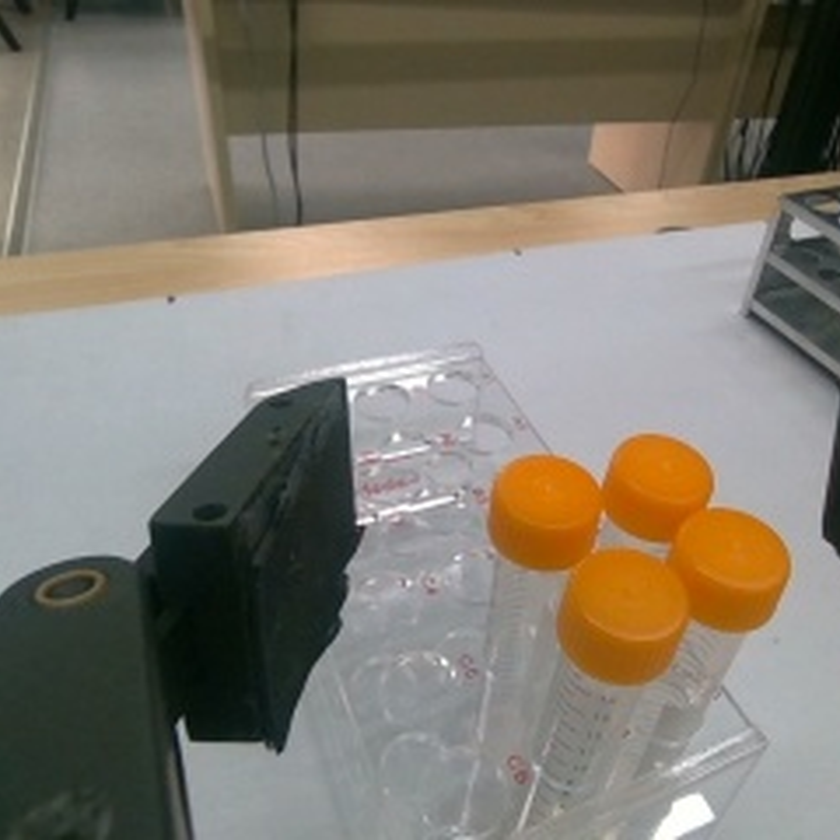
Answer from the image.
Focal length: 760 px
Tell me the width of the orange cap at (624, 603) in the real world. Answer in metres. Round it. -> 0.02 metres
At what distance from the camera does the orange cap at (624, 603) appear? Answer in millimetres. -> 122 millimetres
